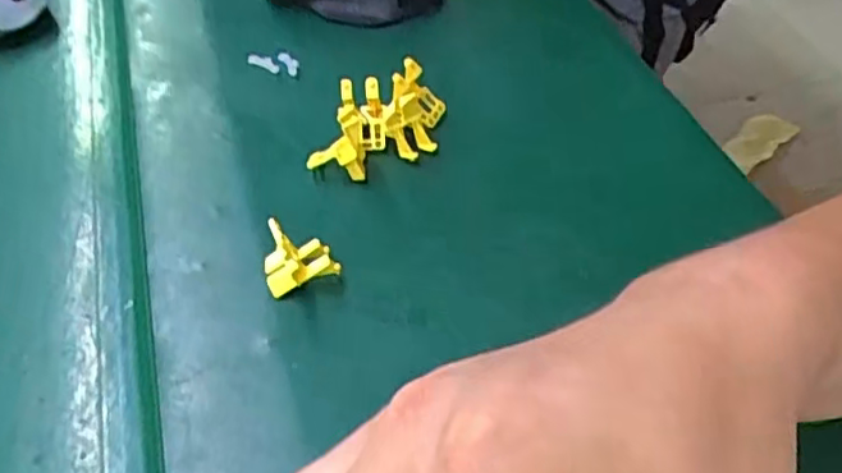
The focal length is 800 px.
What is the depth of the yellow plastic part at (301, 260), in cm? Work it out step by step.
Opposite edges: (275, 218), (275, 298)
Physical size: about 3.4 cm
Apparent size = 298 - 218 = 80 px
Distance from the camera = focal length * physical size / apparent size = 800 * 3.4 / 80 = 34.0 cm
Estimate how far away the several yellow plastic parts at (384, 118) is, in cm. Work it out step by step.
Opposite edges: (306, 162), (446, 107)
Physical size: about 7.7 cm
Apparent size = sqrt((446 - 306)^2 + (162 - 107)^2) = 150 px
Distance from the camera = focal length * physical size / apparent size = 800 * 7.7 / 150 = 41.1 cm
